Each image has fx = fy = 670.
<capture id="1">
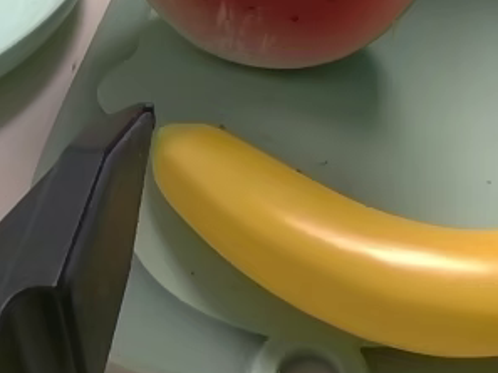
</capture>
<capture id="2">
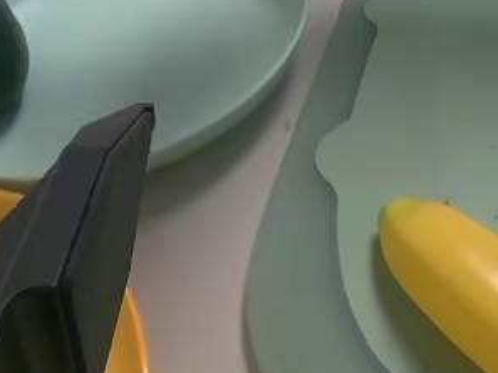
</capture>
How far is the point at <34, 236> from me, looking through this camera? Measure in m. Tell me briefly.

The estimated depth of the point at <34, 236> from the camera is 0.088m.

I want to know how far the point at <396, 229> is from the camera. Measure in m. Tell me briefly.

The point at <396, 229> lies at roughly 0.218m from the camera.

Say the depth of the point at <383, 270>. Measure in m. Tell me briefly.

The range from the camera to the point at <383, 270> is 0.234m.

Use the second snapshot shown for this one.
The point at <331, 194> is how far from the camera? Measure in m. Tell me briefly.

The point at <331, 194> lies at roughly 0.259m from the camera.

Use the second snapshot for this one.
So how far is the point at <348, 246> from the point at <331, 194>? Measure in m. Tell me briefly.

Measured in 3D, the distance from the point at <348, 246> to the point at <331, 194> is 0.025m.

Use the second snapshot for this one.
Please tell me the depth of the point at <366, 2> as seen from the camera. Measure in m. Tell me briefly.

The range from the camera to the point at <366, 2> is 0.332m.

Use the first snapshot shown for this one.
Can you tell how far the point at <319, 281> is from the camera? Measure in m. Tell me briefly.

The point at <319, 281> is at a depth of 0.188m.

